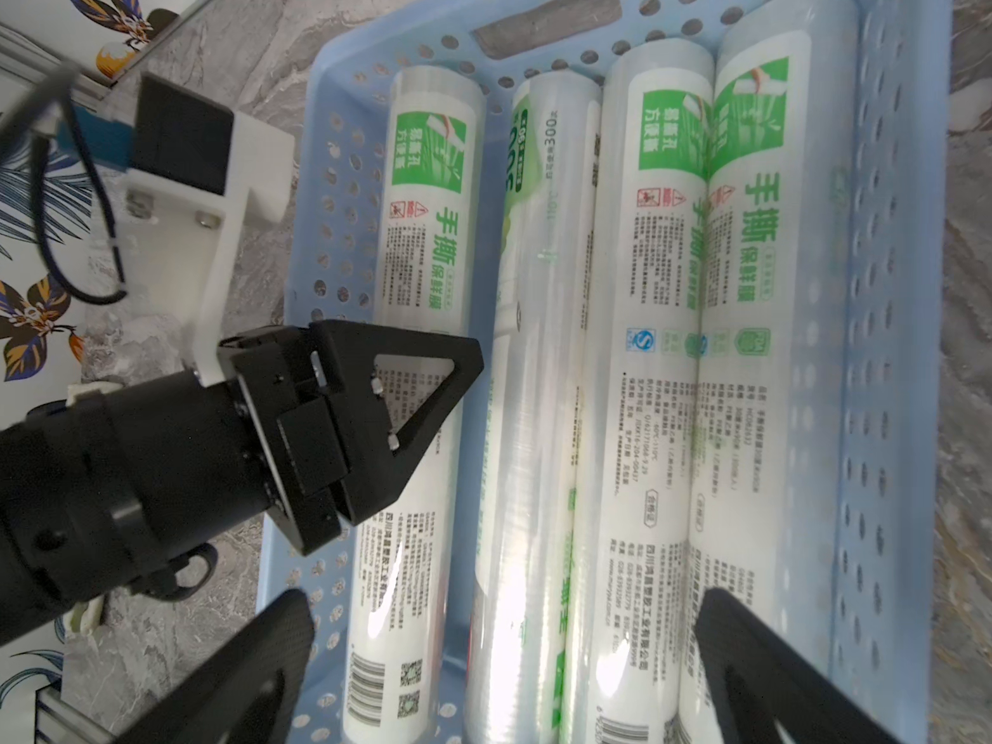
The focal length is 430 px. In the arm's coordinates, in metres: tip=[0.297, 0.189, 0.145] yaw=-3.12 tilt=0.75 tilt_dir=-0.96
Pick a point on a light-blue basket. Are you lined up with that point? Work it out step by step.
Light-blue basket: at (868, 627)
Going straight down, the gripper lands at: (610, 536)
Offset right in the picture ≈ 0.077 m
Offset up in the picture ≈ -0.012 m
Picture right, in the arm's axes = (cos(yaw), sin(yaw)) = (cos(-3.12), sin(-3.12)) = (-1.000, -0.022)
Picture up, in the arm's axes = (-sin(yaw), cos(yaw)) = (0.022, -1.000)
Move = offset right · picture right + offset up · picture up = 0.077 · (-1.000, -0.022) + (-0.012) · (0.022, -1.000) = (-0.077, 0.010) m
Goal = tip + move = (0.297, 0.189) + (-0.077, 0.010) = (0.220, 0.199) m
Distance to move = √((-0.077)² + 0.010²) = 0.078 m
Lined up (within 0.02 m)? 0.078 ≥ 0.02, so no
